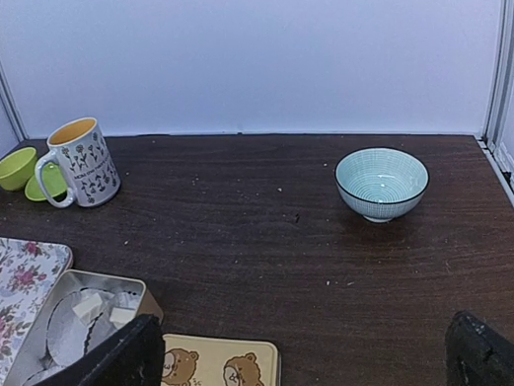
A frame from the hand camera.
Q: From the camera's view, which side of the gripper is the mug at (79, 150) not on, left or right?
A: Right.
Q: Using pixel coordinates with the origin at the top-left corner, does the bear-print lid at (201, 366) have a smaller x value than the mug?
A: No.
Q: If the two objects were actually the same size, which would look bigger in the image, the bear-print lid or the mug?
A: The bear-print lid.
Q: With a gradient filter shading the upper part of the frame, which of the bear-print lid or the mug receives heavier shading?
A: The mug.
Q: Measuring the bear-print lid's sideways offset from the gripper along the camera's left-to-right axis, is it positive or negative?
A: Negative.
Q: With only the camera's flash as light, would the bear-print lid receive more flash light than the mug?
A: Yes.
